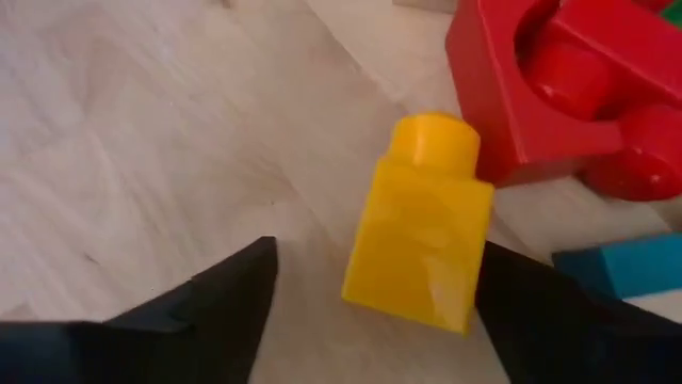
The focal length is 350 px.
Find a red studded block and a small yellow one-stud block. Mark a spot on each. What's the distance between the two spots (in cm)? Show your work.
Red studded block: pixel (554, 97), depth: about 9.3 cm
Small yellow one-stud block: pixel (421, 240), depth: about 8.4 cm
Gap across the image: about 5.3 cm
Depth gap = 9.3 - 8.4 = 0.9 cm
Total distance = sqrt(gap across the image^2 + depth gap^2) = sqrt(5.3^2 + 0.9^2) = 5.4 cm
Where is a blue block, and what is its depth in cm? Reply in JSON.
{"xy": [629, 268], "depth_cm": 9.0}
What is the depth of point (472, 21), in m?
0.10
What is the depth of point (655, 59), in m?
0.09
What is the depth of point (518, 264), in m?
0.08
